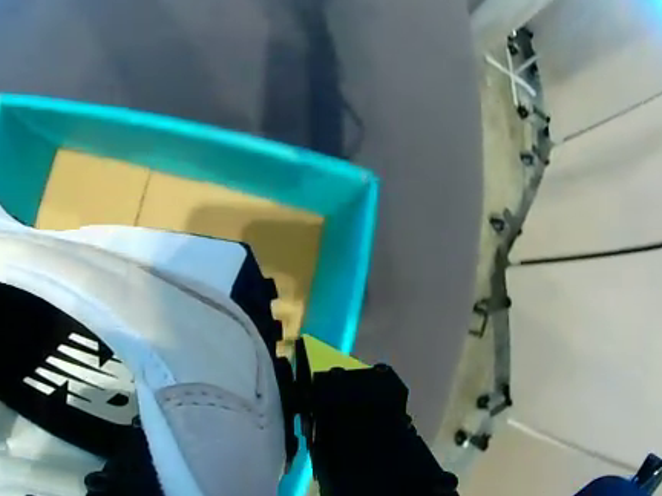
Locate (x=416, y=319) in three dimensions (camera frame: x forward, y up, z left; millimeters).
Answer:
(407, -93, -112)

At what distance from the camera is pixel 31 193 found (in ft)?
0.844

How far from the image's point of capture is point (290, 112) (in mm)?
381

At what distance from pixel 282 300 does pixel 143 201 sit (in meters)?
0.198

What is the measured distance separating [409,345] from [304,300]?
0.154 meters

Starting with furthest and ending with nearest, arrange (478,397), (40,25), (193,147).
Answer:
1. (478,397)
2. (40,25)
3. (193,147)

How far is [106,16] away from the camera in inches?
12.32

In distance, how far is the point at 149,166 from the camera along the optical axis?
31.7 centimetres

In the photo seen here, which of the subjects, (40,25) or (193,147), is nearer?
(193,147)

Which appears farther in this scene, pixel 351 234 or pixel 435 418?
pixel 435 418

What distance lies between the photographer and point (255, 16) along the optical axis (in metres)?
0.378

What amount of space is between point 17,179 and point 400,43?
1.880 feet

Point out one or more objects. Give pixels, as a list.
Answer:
- white shoe (94, 280)

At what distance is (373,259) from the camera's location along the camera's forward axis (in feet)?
1.297

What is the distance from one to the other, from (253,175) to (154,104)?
191 mm

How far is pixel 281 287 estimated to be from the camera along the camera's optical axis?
0.361 meters

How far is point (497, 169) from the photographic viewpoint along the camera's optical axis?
1.441m

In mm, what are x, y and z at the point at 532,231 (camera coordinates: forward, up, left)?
(1244, 43, -906)
